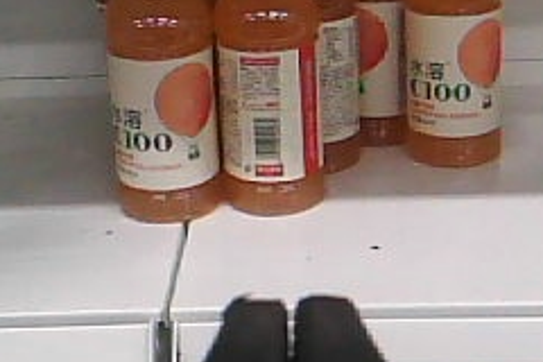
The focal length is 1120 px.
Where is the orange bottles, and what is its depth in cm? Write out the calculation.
Location: (272, 46)
Opposite edges: (214, 49), (316, 44)
Size in the image = √((316 − 214)² + (49 − 44)²) = 102 px
Physical size ≈ 5.9 cm
Distance = focal length × physical size / size in the image = 1120 × 5.9 / 102 = 64.8 cm
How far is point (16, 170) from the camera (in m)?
0.761
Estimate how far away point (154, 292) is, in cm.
60.0
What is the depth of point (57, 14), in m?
0.879
